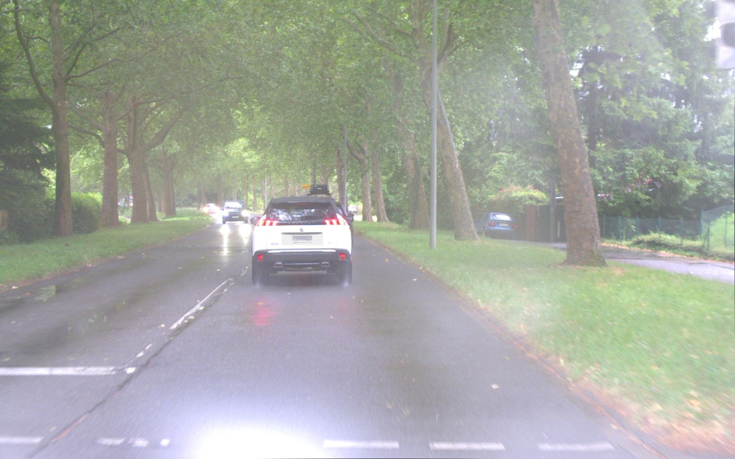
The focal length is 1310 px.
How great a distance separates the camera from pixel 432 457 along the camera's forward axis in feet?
25.5

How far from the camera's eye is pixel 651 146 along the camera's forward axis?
48.4 meters

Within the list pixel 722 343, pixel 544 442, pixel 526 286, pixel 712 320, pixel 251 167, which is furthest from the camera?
pixel 251 167

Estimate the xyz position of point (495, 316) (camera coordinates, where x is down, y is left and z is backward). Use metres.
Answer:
(1.16, -1.66, -16.73)

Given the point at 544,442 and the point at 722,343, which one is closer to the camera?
the point at 544,442

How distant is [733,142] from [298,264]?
1305 inches

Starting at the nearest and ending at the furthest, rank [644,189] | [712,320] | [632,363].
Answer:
1. [632,363]
2. [712,320]
3. [644,189]

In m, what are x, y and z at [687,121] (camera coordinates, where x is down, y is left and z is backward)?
(-3.83, -12.02, -48.84)

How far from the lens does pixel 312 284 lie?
21979mm

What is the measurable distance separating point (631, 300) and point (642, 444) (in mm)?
8927

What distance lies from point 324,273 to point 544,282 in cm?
406

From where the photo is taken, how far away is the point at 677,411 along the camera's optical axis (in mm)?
8512

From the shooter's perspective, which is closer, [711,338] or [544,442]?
[544,442]

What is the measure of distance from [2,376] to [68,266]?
54.4ft

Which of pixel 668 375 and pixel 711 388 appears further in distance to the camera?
pixel 668 375

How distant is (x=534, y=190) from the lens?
6597 cm

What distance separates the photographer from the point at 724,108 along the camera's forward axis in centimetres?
5118

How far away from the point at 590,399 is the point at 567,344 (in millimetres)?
2510

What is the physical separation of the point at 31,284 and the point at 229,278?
3438 millimetres

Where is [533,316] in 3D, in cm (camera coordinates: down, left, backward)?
(107, -198, -1541)

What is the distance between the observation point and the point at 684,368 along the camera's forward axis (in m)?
10.1

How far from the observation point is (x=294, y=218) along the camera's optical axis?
873 inches

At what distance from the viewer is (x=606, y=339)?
1249 centimetres
